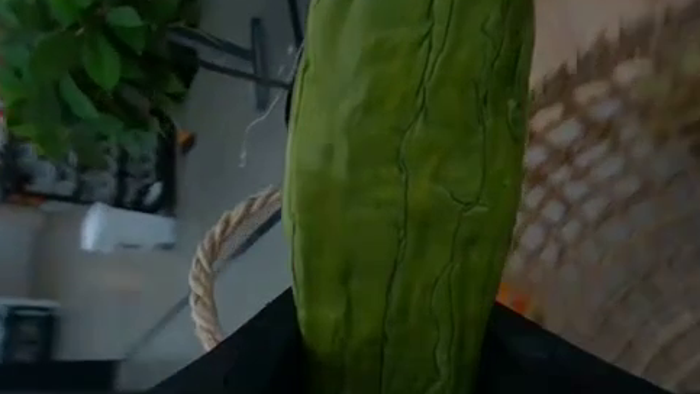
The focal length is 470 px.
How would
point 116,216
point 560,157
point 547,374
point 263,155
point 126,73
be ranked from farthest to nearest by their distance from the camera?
point 116,216, point 263,155, point 126,73, point 560,157, point 547,374

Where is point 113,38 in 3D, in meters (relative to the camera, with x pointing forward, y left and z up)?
(0.384, 0.192, 0.129)

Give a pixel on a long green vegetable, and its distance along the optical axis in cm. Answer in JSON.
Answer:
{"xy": [405, 204], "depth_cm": 7.0}

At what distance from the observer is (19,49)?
37.3cm

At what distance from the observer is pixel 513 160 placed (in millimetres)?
71

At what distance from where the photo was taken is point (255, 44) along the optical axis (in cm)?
332.2

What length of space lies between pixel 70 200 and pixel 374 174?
183.09 inches

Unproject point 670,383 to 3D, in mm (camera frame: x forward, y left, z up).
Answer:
(315, -220, -128)

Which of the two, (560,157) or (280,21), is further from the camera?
(280,21)

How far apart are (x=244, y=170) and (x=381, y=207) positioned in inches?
126.20

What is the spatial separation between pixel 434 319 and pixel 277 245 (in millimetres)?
2666

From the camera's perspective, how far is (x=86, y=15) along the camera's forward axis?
1.224 feet

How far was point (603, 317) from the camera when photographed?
1.158 ft

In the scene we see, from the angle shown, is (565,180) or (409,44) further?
(565,180)

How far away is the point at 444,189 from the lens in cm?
6.9

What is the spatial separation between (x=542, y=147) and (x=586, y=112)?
0.031m

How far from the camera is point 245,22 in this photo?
3521 millimetres

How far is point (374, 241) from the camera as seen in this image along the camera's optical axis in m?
0.071
